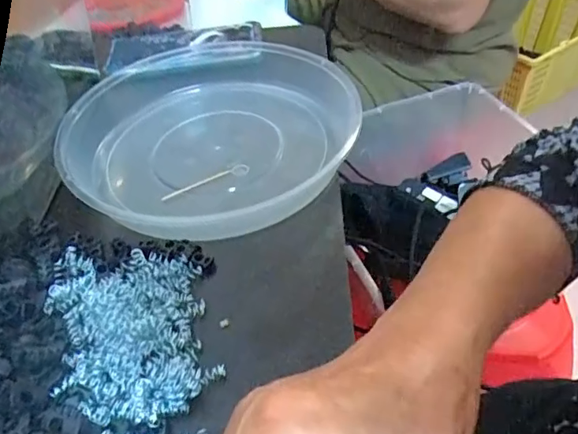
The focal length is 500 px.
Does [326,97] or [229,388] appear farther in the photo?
[326,97]

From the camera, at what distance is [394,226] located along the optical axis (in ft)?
1.880

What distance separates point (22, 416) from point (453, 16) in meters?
0.685

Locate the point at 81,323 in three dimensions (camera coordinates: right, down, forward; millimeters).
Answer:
(-119, 61, 290)

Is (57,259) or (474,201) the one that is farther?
(57,259)

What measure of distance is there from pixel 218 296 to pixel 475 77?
716mm

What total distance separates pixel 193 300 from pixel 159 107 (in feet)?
0.715

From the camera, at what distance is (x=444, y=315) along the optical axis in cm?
19.6

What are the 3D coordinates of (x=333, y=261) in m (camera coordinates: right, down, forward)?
(0.030, 0.030, 0.336)

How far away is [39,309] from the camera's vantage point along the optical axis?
30.1 centimetres

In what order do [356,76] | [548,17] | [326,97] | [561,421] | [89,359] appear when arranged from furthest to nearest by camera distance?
[548,17], [356,76], [326,97], [561,421], [89,359]

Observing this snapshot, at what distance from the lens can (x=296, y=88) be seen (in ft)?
1.531

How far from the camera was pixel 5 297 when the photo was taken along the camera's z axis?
0.965 ft

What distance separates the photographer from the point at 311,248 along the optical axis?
1.122ft

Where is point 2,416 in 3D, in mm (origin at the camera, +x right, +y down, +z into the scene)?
(-138, 96, 243)

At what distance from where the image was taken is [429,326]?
19.1cm

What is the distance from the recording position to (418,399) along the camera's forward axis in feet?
0.527

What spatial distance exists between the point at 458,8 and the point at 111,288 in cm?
59.9

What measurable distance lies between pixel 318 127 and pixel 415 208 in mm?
244

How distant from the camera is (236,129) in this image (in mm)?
441

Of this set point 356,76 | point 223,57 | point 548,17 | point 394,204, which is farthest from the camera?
point 548,17

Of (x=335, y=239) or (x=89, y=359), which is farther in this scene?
(x=335, y=239)

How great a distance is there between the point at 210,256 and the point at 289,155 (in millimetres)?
123
